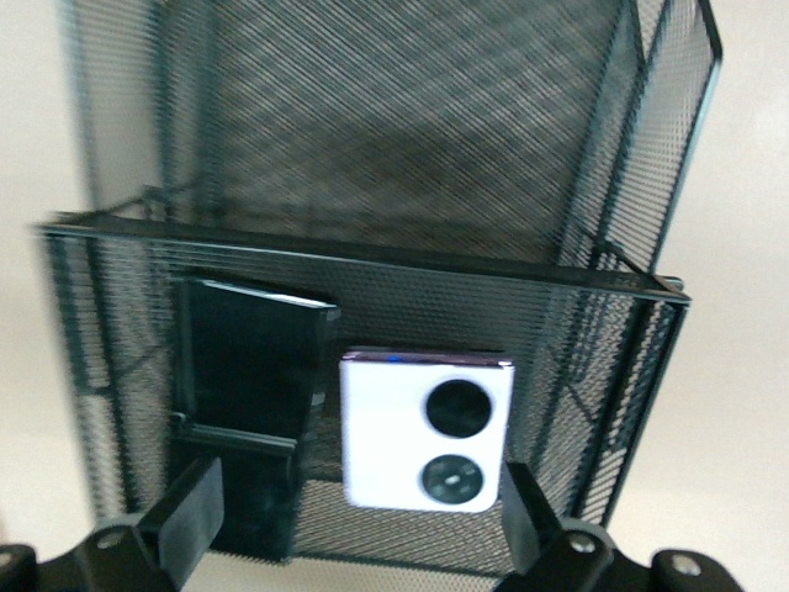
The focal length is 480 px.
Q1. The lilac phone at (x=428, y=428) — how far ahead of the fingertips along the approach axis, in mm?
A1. about 56 mm

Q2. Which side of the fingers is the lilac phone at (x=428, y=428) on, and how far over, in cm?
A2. right by 2.6 cm

